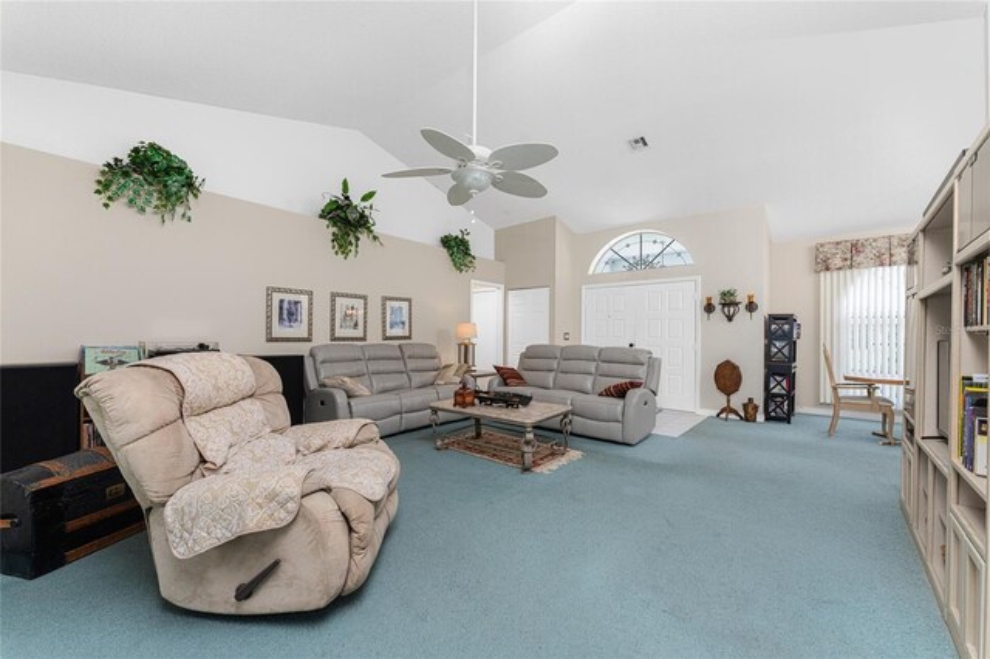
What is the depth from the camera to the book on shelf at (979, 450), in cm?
148.8
